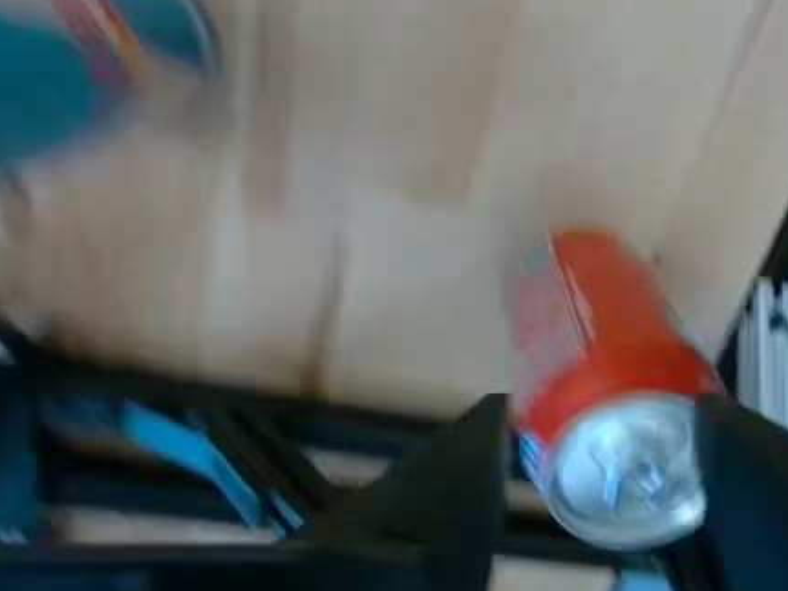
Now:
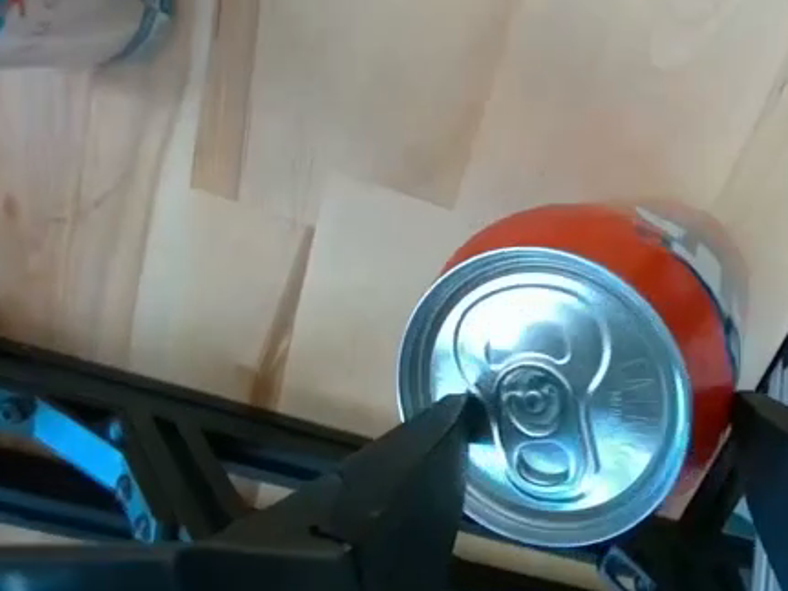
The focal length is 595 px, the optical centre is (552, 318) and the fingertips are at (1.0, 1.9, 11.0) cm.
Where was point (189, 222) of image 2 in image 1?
[241, 242]
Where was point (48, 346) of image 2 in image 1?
[128, 364]
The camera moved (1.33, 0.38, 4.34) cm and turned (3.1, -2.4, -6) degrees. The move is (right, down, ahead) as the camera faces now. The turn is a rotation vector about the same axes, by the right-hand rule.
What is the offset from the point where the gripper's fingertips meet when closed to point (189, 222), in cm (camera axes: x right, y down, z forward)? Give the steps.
Match in image 1: (241, 242)
Lens distortion: small
Without the rotation = (241, 242) rotated by (-3.1, 2.4, 6) degrees = (282, 246)
Disparity in x = 282 - 189 = 93 px
Pixels from centre = 282 - 552 = -270 px
Depth = (focal length * move right - pixels from centre * move ahead) / disparity = (595 * 1.33 - (-270) * 4.34) / 93 = (791.35 - (-1171.8)) / 93 = 1963.15 / 93 = 21.1 cm
Right of the camera ~ -13.0 cm
Down from the camera ~ -3.5 cm
From the fingertips = (right, down, depth) - fingertips = (-13.0, -3.5, 21.1) - (1.0, 1.9, 11.0) = (-14.0, -5.4, 10.1) cm
Would closing now pinch that exact spot? no
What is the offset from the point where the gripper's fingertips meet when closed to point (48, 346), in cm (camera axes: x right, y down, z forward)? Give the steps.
Match in image 1: (128, 364)
Lens distortion: small
Without the rotation = (128, 364) rotated by (-3.1, 2.4, 6) degrees = (159, 352)
Disparity in x = 159 - 48 = 111 px
Pixels from centre = 159 - 552 = -393 px
Depth = (focal length * move right - pixels from centre * move ahead) / disparity = (595 * 1.33 - (-393) * 4.34) / 111 = (791.35 - (-1705.62)) / 111 = 2496.97 / 111 = 22.5 cm
Right of the camera ~ -19.4 cm
Down from the camera ~ 1.1 cm
From the fingertips = (right, down, depth) - fingertips = (-19.4, 1.1, 22.5) - (1.0, 1.9, 11.0) = (-20.4, -0.8, 11.5) cm
Would closing now pinch that exact spot? no
